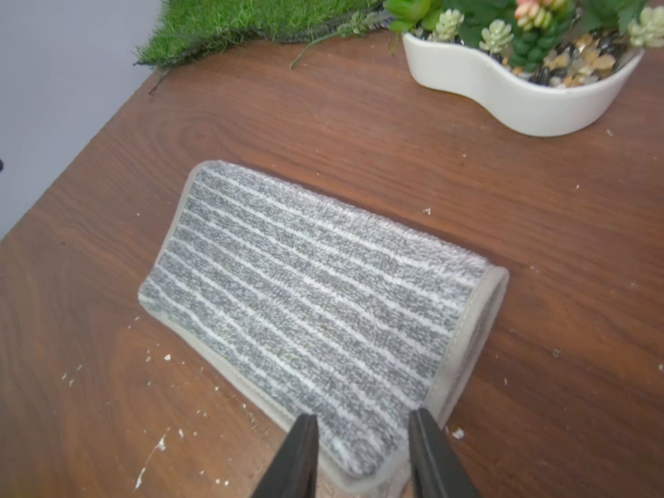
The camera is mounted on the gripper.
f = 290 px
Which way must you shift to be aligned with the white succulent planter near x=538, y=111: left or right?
Right

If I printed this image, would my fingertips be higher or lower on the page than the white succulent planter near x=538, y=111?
Lower

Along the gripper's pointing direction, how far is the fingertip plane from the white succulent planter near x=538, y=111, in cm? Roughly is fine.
13 cm

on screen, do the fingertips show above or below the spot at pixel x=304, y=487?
Above

